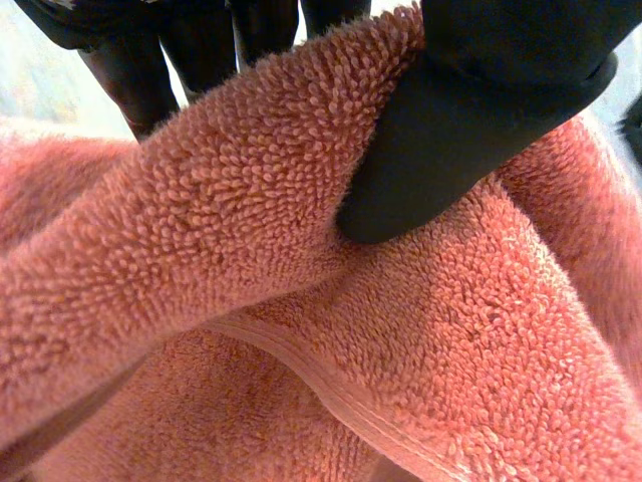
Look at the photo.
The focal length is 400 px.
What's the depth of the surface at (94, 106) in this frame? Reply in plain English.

Approximately 60.8 centimeters.

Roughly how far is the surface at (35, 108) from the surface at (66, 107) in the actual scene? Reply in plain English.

roughly 4.0 centimeters

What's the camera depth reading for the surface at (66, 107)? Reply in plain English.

Around 59.3 centimeters.

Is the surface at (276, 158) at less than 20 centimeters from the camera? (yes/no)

Yes.

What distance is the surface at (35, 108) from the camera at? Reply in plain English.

57.8 centimeters from the camera.

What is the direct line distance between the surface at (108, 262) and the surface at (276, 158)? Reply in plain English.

My estimate is 4.0 centimeters.

